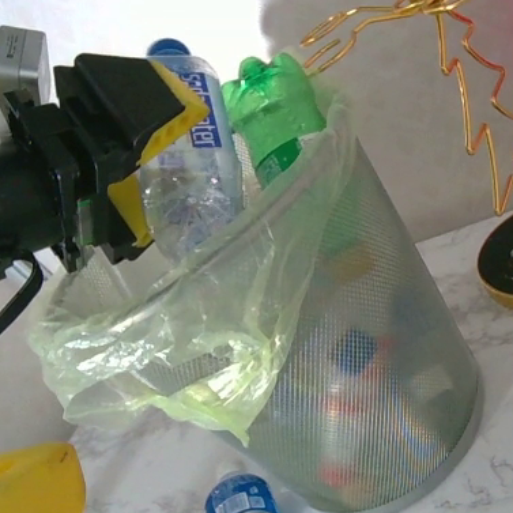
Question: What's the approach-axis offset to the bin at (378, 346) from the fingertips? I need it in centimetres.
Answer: 23 centimetres

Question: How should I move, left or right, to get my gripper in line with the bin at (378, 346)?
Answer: right

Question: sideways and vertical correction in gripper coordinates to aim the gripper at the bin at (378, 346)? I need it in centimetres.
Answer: right by 2 centimetres and down by 12 centimetres

